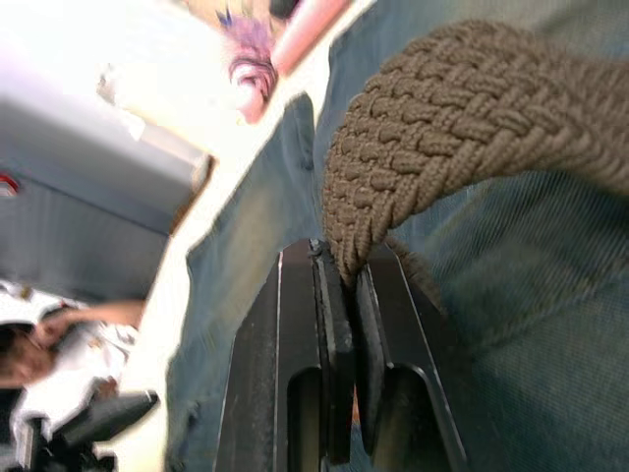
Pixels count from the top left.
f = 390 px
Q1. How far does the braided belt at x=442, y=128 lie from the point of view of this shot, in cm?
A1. 6.6 centimeters

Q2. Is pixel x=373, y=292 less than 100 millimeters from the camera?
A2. yes

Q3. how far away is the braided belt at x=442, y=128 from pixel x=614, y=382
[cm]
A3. 7.5 centimeters

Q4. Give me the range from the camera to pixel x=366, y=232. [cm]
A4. 7.1 centimeters

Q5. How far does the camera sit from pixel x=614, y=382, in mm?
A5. 88 millimeters

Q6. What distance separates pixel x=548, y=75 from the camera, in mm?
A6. 65 millimeters

